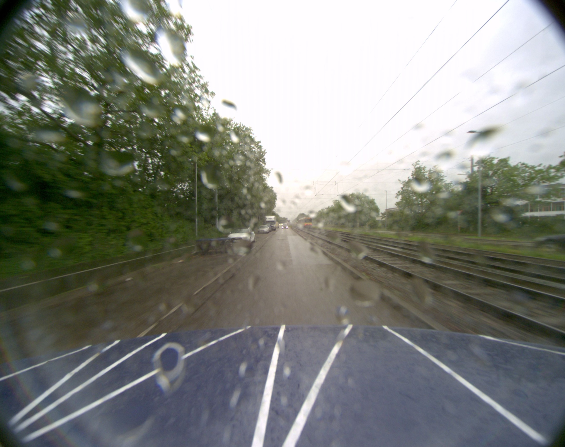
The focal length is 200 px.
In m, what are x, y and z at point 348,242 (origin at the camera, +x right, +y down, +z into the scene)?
(5.63, 1.42, 17.26)

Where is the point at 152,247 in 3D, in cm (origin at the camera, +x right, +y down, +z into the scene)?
(-809, 131, 1221)

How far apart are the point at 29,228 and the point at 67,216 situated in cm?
106

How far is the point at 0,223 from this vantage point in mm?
6184

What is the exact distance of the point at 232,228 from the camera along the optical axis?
103 feet

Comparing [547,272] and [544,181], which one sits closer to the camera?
[547,272]

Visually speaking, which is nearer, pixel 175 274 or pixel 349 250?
pixel 175 274

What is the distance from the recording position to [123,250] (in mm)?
10050

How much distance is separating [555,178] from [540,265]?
1150 inches

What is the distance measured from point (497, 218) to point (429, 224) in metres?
10.6

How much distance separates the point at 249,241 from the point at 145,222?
6.67 meters

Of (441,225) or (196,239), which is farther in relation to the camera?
(441,225)

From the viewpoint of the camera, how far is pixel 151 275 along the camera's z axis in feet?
23.5

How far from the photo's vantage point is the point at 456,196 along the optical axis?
32.4 m

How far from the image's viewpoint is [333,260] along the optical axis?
8.14 m

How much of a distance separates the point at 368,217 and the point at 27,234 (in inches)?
3201

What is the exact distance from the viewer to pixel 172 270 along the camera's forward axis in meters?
7.86

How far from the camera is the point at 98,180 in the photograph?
9063mm

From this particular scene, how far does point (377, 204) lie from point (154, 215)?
81417 mm

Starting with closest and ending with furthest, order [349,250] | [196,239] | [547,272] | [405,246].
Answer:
[547,272]
[349,250]
[405,246]
[196,239]

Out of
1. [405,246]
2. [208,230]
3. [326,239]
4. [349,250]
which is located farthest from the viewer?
[208,230]

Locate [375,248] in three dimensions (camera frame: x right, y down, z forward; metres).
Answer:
(5.69, 1.41, 12.35)

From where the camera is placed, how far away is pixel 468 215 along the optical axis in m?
29.7
